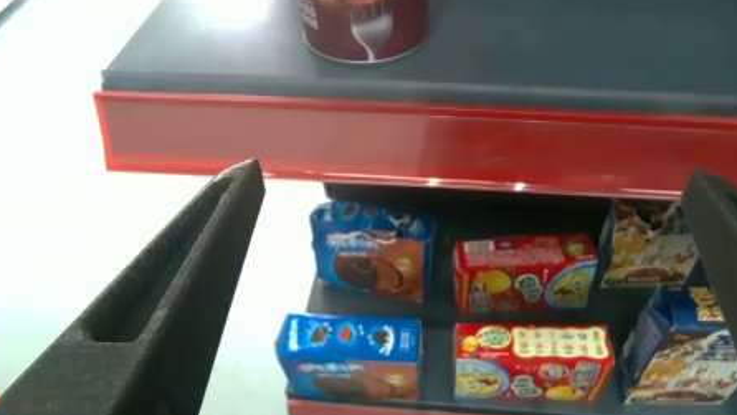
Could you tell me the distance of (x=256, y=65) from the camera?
0.27 meters

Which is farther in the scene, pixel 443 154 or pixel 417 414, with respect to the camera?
pixel 417 414

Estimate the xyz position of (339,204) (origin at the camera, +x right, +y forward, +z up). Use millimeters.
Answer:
(-29, 604, 4)

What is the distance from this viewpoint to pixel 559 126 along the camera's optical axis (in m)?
0.24

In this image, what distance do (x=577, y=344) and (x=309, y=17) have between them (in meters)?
0.38

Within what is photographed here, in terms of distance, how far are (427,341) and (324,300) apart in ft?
0.43

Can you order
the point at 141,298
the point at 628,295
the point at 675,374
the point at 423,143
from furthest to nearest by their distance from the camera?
the point at 628,295, the point at 675,374, the point at 423,143, the point at 141,298

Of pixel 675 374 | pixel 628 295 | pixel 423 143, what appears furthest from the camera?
pixel 628 295

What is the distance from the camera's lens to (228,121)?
0.27 m

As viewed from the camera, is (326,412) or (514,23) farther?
(326,412)

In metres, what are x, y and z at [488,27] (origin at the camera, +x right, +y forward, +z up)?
(0.063, 0.275, 0.093)

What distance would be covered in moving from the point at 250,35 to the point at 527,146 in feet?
0.50

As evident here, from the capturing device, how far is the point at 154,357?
0.270 feet

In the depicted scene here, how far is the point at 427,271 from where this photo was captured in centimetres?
59.7

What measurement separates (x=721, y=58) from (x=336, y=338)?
15.20 inches

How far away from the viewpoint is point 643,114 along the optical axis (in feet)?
0.76

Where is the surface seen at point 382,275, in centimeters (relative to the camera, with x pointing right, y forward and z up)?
(1.8, 61.0, -7.6)

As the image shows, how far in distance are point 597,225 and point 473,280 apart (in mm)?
157

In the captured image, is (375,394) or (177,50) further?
(375,394)

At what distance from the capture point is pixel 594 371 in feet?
1.58

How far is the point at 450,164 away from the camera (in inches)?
10.02

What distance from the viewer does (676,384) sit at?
480 millimetres

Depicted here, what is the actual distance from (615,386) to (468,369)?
165 millimetres
